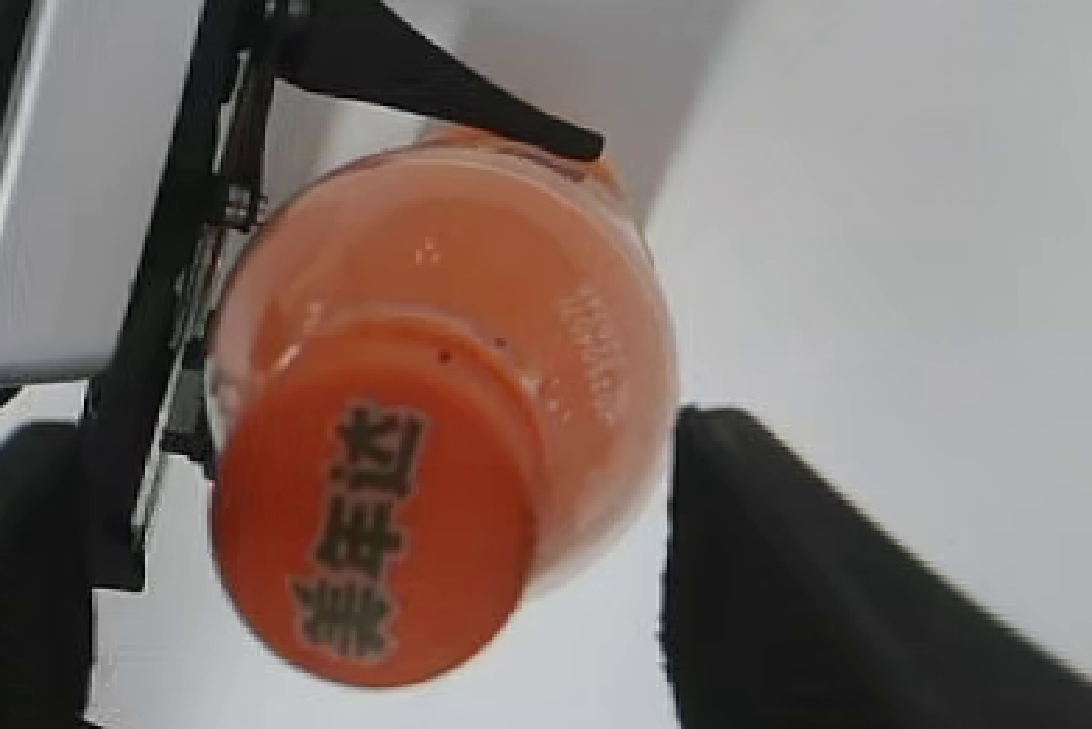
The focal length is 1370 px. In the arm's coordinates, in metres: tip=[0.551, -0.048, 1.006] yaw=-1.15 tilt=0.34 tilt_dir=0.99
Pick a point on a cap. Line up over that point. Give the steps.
Cap: at (378, 540)
Where the gripper would land: (381, 520)
Error right in the picture ≈ 0.000 m
Error up in the picture ≈ 0.000 m
Picture right, in the arm's axes = (cos(yaw), sin(yaw)) = (cos(-1.15), sin(-1.15)) = (0.408, -0.913)
Picture up, in the arm's axes = (-sin(yaw), cos(yaw)) = (0.913, 0.408)
Move = error right · picture right + error up · picture up = 0.000 · (0.408, -0.913) + 0.000 · (0.913, 0.408) = (0.000, 0.000) m
New position = tip + move = (0.551, -0.048) + (0.000, 0.000) = (0.551, -0.048) m
Length of the move = √(0.000² + 0.000²) = 0.000 m
Lined up before moving (within 0.02 m)? 0.000 < 0.02, so yes
